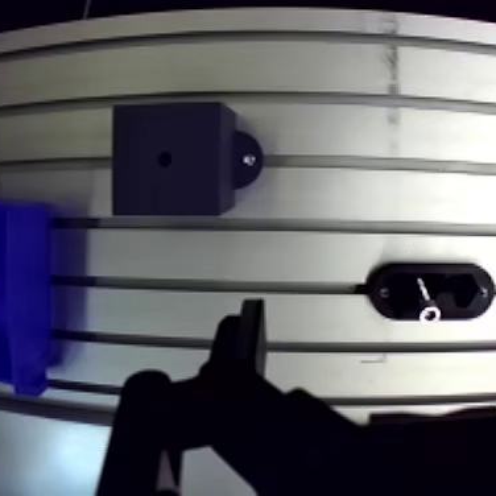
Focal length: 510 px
Q: After a quarter turn clockwise, is the dark block at (x=201, y=185) below or above the black oval bracket?
A: Above
Q: If columns are counted from the image's left edge, is the black oval bracket's column number minus the dark block at (x=201, y=185)'s negative or positive?
A: Positive
Q: Does a band rising from the image's bottom edge touch the black oval bracket before it touches the dark block at (x=201, y=185)?
A: Yes
